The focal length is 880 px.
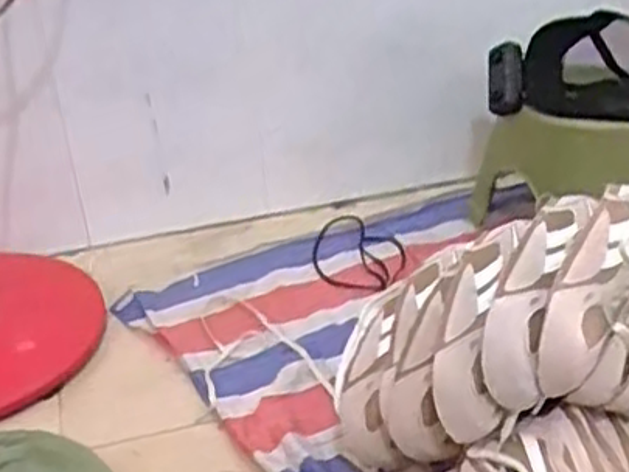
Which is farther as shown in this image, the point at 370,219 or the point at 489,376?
the point at 370,219

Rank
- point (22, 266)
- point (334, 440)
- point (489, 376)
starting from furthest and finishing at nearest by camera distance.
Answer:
point (22, 266) > point (334, 440) > point (489, 376)

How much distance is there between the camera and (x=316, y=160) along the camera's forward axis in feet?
5.067

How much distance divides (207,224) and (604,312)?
3.107ft

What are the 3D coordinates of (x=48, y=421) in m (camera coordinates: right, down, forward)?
(-0.346, 0.242, 1.136)

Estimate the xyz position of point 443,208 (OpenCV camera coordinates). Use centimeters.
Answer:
(21.9, -4.6, 149.6)

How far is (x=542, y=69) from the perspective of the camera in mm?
1261

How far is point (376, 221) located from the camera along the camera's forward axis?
4.735 feet

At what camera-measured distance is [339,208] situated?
150.5cm

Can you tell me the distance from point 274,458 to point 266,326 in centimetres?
28.0

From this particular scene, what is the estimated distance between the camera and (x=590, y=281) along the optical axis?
744 mm

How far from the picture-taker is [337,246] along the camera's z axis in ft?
4.634

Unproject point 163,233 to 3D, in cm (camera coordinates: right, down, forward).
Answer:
(-27.4, -0.4, 159.3)

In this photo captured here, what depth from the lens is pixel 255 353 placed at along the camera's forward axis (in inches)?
47.89

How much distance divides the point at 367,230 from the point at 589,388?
27.49 inches

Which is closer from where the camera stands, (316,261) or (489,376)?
(489,376)

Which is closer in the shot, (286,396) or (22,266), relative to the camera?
(286,396)

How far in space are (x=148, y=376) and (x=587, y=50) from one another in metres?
0.763

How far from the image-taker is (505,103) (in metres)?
1.287

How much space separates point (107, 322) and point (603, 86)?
0.818m

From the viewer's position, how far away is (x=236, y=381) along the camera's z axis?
1.163m

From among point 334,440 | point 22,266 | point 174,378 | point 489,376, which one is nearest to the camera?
point 489,376

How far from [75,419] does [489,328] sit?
2.063 feet
